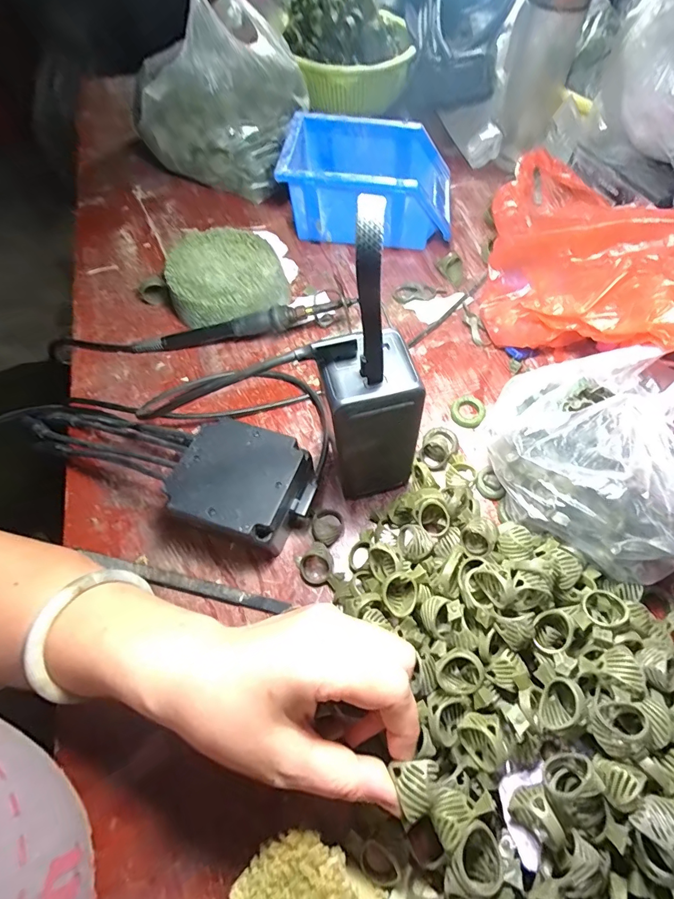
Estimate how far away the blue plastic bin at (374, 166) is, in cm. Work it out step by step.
Endpoints: (274, 177), (449, 177)
Physical span ≈ 19.8 cm
Span in the image = 449 − 274 = 175 px
Focal length ≈ 420 px
Distance from the camera = focal length × physical span ÷ span in the image = 420 × 19.8 ÷ 175 = 47.5 cm
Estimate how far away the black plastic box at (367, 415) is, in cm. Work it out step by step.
Endpoints: (356, 333), (390, 491)
Physical span ≈ 11.0 cm
Span in the image = √((390 − 356)² + (491 − 333)²) = 162 px
Distance from the camera = focal length × physical span ÷ span in the image = 420 × 11.0 ÷ 162 = 28.5 cm
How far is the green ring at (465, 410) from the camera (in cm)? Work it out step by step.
Endpoints: (450, 412), (486, 412)
Physical span ≈ 3.2 cm
Span in the image = 486 − 450 = 36 px
Distance from the camera = focal length × physical span ÷ span in the image = 420 × 3.2 ÷ 36 = 37.3 cm
